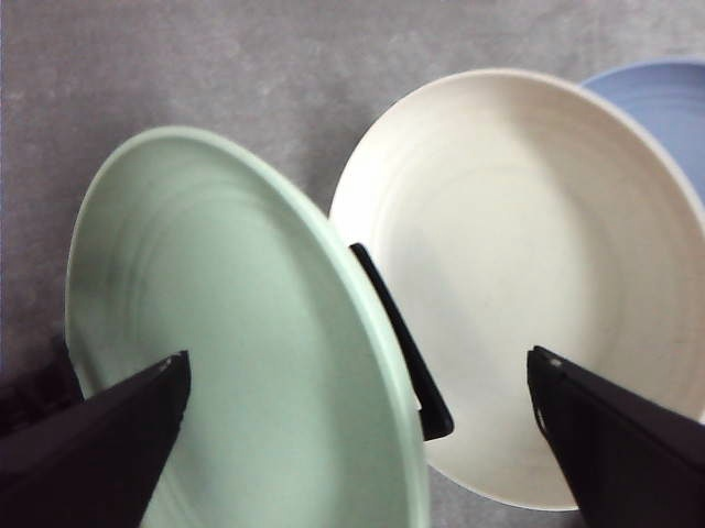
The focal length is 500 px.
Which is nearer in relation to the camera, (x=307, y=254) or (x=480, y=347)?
(x=307, y=254)

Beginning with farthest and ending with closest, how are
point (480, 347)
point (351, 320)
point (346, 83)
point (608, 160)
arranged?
point (346, 83) → point (480, 347) → point (608, 160) → point (351, 320)

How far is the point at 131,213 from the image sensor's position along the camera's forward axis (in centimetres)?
20.1

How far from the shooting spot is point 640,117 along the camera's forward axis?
0.323 m

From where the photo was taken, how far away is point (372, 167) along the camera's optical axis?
10.77 inches

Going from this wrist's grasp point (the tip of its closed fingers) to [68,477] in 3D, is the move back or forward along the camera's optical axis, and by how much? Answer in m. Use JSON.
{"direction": "back", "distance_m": 0.047}

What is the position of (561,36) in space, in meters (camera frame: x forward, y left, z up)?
(0.532, -0.212, 0.242)

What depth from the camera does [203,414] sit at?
0.199 metres

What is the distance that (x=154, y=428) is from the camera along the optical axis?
0.367 ft

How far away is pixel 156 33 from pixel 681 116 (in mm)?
359

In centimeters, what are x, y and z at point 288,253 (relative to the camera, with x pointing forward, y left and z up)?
(15.3, 2.2, 0.4)

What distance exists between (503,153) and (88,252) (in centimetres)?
19.4

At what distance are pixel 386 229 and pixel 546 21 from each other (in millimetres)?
390

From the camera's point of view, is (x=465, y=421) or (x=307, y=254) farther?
(x=465, y=421)

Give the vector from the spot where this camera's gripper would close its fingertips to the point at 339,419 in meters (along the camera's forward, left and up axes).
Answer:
(0.014, 0.006, -0.018)

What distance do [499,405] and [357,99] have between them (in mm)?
264

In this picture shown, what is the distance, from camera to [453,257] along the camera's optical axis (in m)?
0.264

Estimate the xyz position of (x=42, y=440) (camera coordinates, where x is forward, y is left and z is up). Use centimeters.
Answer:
(8.6, 5.5, -3.0)

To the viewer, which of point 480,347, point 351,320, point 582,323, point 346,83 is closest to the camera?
point 351,320

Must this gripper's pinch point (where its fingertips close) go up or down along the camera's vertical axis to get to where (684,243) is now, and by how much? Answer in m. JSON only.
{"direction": "up", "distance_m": 0.034}

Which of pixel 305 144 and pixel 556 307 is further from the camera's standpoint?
pixel 305 144

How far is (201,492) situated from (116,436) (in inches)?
5.08

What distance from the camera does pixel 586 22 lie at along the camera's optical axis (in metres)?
0.560

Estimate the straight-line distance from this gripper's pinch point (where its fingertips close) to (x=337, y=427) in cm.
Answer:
2.7

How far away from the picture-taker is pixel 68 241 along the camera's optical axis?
11.31 inches

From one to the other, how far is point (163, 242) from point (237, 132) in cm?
17.8

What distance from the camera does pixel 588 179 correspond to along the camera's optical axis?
20.3cm
